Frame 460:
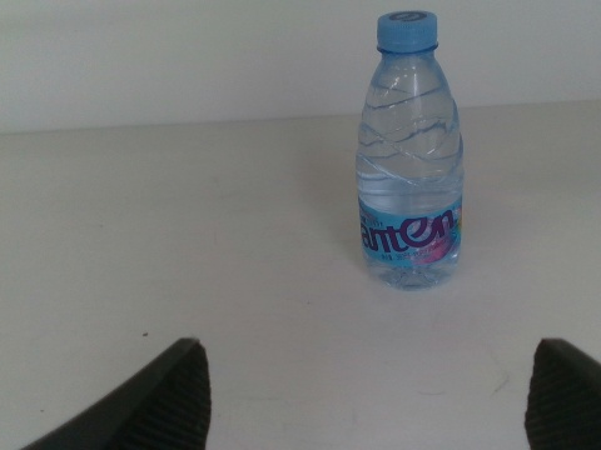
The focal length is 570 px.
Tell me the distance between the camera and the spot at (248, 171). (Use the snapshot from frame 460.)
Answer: 0.538 meters
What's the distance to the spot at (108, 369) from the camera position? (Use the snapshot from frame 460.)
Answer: 0.343 meters
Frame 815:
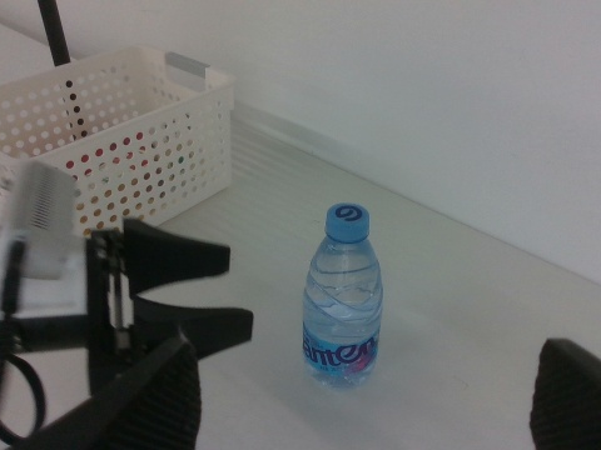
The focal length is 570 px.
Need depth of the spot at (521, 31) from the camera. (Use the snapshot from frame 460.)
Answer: 0.554 meters
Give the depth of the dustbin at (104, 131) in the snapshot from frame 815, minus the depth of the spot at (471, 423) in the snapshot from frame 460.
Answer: 0.269 meters
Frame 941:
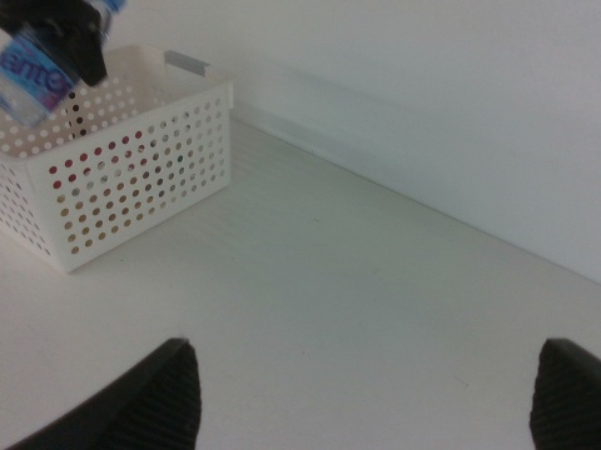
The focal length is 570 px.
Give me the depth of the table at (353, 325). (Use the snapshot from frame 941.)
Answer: 0.545 meters
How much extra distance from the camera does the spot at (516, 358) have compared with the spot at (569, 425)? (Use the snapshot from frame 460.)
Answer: 0.211 meters
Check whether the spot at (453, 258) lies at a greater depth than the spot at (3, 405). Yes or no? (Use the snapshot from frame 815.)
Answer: Yes
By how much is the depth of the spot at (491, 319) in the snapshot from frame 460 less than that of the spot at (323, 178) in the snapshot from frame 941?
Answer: 0.427 meters
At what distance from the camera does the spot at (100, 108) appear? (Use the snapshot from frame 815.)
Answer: 0.756 meters
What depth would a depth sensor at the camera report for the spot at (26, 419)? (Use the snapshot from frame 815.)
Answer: 0.467 meters
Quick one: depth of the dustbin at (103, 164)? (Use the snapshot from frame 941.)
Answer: 0.576 meters
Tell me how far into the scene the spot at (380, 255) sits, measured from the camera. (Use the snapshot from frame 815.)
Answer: 0.627 meters
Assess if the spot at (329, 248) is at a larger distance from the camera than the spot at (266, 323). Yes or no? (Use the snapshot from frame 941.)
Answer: Yes
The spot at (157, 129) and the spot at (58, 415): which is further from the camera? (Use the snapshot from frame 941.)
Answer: The spot at (157, 129)
